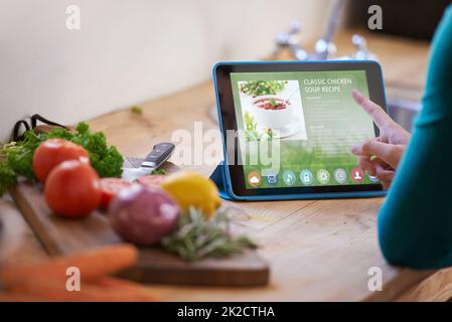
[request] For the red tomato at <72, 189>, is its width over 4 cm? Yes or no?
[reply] Yes
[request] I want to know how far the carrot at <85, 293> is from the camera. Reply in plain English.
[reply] Relative to the camera, the carrot at <85, 293> sits at a depth of 132 cm.
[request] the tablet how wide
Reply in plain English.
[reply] The tablet is roughly 23 cm across.
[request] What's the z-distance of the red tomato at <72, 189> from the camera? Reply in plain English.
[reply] The red tomato at <72, 189> sits 142 cm from the camera.
